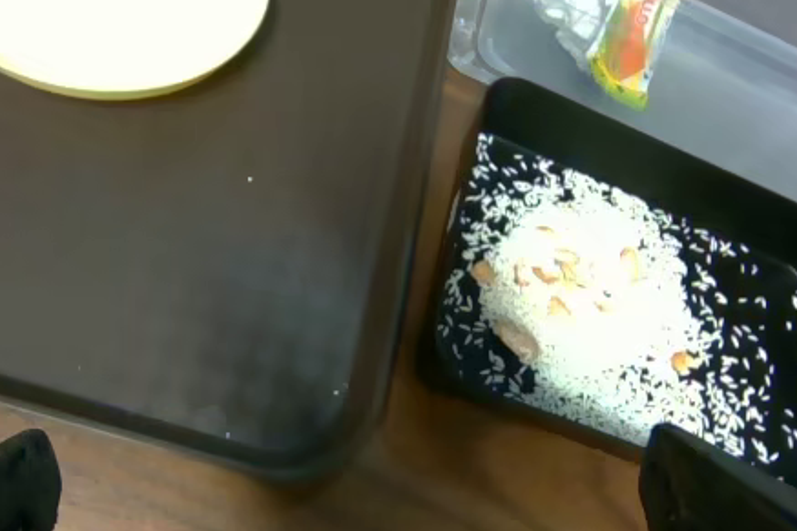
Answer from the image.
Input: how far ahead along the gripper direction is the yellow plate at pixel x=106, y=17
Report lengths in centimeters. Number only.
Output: 28.0
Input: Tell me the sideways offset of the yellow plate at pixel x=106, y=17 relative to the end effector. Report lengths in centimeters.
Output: left 13.0
